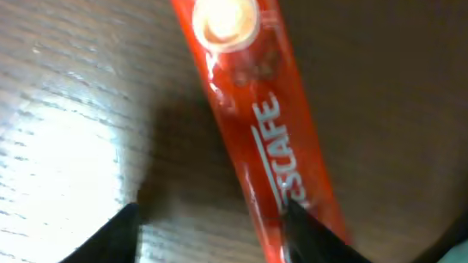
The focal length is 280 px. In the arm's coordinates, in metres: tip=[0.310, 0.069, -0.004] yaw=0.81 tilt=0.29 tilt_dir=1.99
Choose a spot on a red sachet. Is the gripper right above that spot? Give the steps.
Red sachet: at (255, 107)
Spot straight below the gripper: (202, 215)
Error right in the image: about 0.015 m
Error up in the image: about 0.041 m
Image right, in the arm's axes = (cos(yaw), sin(yaw)) = (cos(0.81), sin(0.81)) = (0.689, 0.724)
Image up, in the arm's axes = (-sin(yaw), cos(yaw)) = (-0.724, 0.689)
Move = error right * image right + error up * image up = 0.015 * (0.689, 0.724) + 0.041 * (-0.724, 0.689) = (-0.019, 0.039) m
Goal = tip + move = (0.310, 0.069) + (-0.019, 0.039) = (0.291, 0.108) m
Length of the move = sqrt((-0.019)^2 + 0.039^2) = 0.043 m
Lined up (within 0.02 m)? 0.043 >= 0.02, so no
